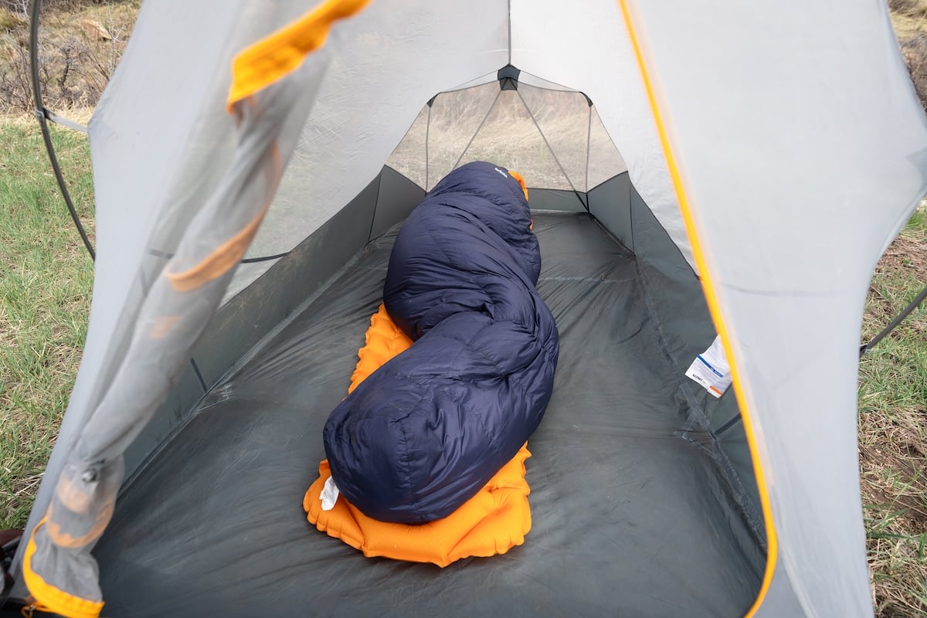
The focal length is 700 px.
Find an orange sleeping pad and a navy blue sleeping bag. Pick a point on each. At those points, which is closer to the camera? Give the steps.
Orange sleeping pad: at (437, 537), depth ≈ 174.0 cm
Navy blue sleeping bag: at (451, 357), depth ≈ 192.5 cm
Comparison: 174.0 < 192.5
Answer: orange sleeping pad
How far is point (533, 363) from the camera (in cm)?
204.9
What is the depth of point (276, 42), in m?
1.11
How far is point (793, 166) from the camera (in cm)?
153.9
